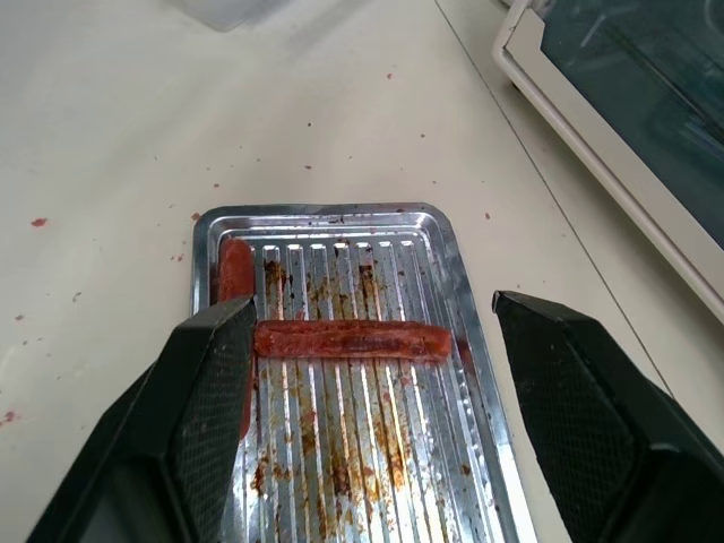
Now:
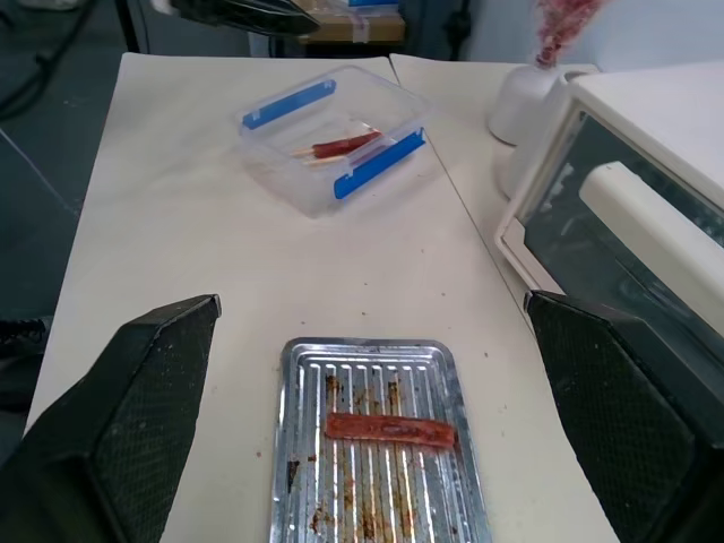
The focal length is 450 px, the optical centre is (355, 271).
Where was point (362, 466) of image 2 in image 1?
[327, 390]
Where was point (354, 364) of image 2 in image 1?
[307, 243]
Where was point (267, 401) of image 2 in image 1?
[173, 308]
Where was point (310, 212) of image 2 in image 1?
[219, 19]
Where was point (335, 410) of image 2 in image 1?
[281, 312]
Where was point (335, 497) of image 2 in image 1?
[288, 438]
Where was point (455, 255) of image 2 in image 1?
[436, 80]
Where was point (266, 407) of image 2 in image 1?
[172, 319]
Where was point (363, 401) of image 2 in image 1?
[323, 295]
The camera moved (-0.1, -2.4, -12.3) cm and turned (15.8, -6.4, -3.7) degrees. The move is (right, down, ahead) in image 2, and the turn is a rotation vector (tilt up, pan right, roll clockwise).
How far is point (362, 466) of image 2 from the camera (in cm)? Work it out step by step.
Match in image 1: (327, 390)
Lens distortion: small
With the camera's turn undone = (327, 390) rotated by (-15.8, 6.4, 3.7) degrees = (364, 536)
Shift in y = 536 - 466 = 70 px
Pixels from centre = 536 - 271 = 265 px
Depth = (focal length · move down - pixels from centre · move ahead) / shift = (450 · (-2.4) - 265 · (-12.3)) / 70 = (-1080 - (-3259.5)) / 70 = 2179.5 / 70 = 31.1 cm
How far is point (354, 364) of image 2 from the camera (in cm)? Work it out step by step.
Match in image 1: (307, 243)
Lens distortion: small
With the camera's turn undone = (307, 243) rotated by (-15.8, 6.4, 3.7) degrees = (355, 367)
Shift in y = 367 - 364 = 3 px, too small to triangulate
Depth by eye ≈ 35.9 cm
